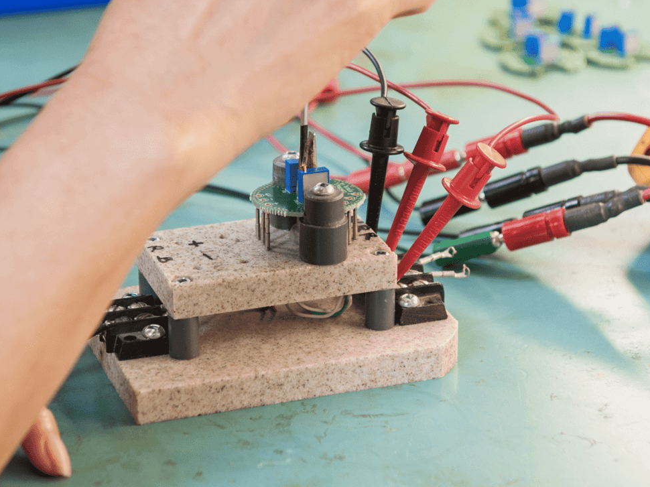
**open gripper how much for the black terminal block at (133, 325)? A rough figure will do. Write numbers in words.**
twenty-four millimetres

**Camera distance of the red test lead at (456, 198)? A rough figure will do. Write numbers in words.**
five hundred forty-seven millimetres

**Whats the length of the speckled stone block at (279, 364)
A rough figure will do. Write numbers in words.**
one hundred twenty-seven millimetres

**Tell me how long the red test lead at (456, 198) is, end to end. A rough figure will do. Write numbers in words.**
fifty-nine millimetres

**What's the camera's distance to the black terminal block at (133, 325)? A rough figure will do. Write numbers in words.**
five hundred forty-one millimetres

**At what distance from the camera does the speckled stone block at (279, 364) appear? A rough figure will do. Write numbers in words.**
five hundred thirty millimetres

